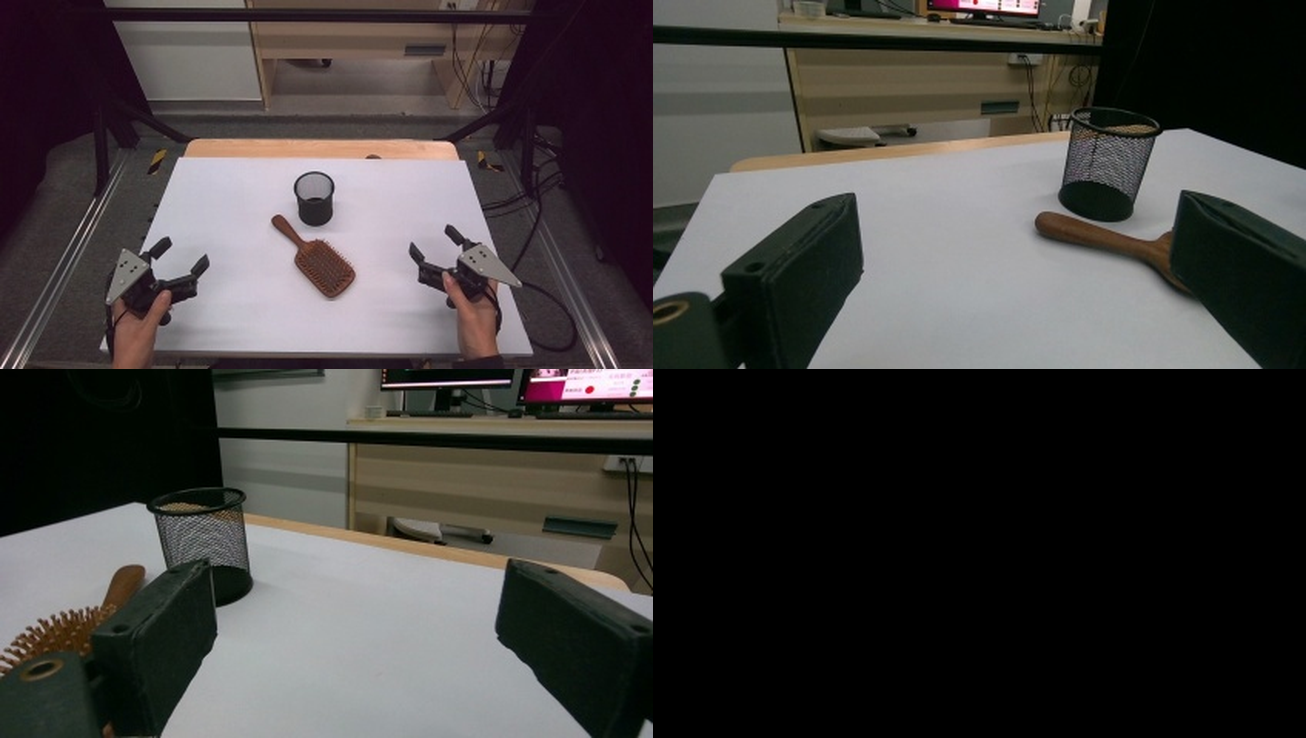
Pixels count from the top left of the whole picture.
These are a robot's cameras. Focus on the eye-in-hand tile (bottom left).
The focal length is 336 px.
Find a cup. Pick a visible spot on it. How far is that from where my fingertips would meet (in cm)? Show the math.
Where the fingertips would meet: at (351, 572), depth ≈ 11.2 cm
Cup: at (202, 538), depth ≈ 29.4 cm
Forward = object depth - fingertip depth = 29.4 - 11.2 = 18.2 cm
Right of the fingertips ≈ -11.7 cm
Down from the fingertips ≈ -1.9 cm
Total distance = sqrt(forward^2 + right^2 + down^2) = sqrt(18.2^2 + (-11.7)^2 + (-1.9)^2) = 21.7 cm
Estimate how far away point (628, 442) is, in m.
0.83
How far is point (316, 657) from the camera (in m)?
0.26
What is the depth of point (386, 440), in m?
1.11
